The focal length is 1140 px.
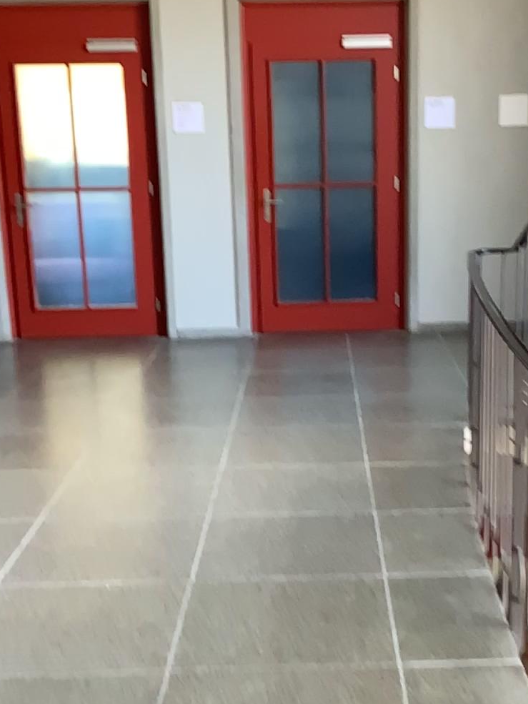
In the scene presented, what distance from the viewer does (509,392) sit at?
3.34 meters

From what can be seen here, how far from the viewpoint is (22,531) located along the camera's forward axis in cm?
456

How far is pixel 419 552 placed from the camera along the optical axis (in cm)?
425

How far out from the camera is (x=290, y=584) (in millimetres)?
3971

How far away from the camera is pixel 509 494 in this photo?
3.45 meters

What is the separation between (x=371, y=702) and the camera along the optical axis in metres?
3.15

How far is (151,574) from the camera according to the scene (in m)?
4.10
